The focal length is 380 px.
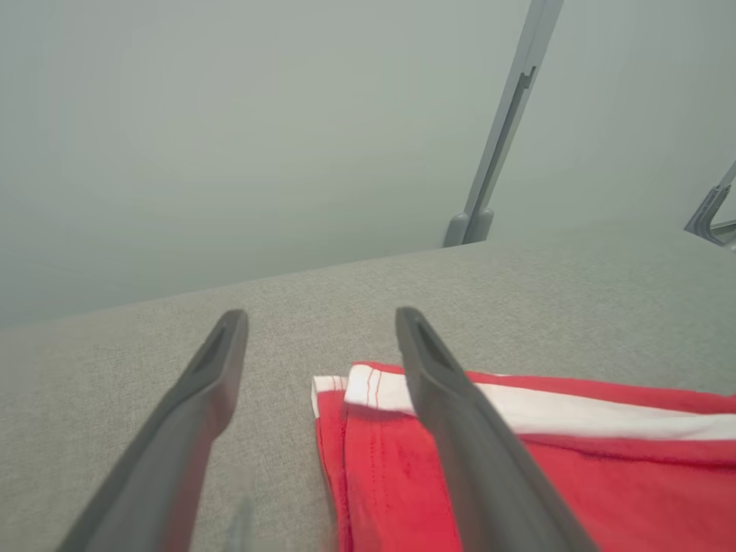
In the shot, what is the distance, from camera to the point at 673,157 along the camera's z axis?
3.226 ft

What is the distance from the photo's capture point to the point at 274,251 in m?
0.594

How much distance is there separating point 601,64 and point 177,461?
88.0 centimetres

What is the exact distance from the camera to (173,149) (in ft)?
1.403

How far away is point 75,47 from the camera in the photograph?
322 millimetres

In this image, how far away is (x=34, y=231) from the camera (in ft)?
1.316

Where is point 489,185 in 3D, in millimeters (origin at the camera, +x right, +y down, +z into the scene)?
(226, -171, 742)

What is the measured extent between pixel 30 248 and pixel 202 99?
278 millimetres

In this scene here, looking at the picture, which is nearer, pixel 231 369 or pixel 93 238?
pixel 231 369

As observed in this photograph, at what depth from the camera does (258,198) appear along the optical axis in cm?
52.3

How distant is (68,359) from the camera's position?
222mm

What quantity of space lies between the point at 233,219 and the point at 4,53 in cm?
29.8

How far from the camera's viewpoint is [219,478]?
0.177 meters

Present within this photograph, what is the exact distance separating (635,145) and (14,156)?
1117mm

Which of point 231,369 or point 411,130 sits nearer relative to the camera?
point 231,369

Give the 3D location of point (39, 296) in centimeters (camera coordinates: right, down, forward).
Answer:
(-43.4, 2.8, 44.8)

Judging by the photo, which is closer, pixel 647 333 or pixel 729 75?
pixel 647 333

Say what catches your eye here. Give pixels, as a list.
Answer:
- garment (642, 474)
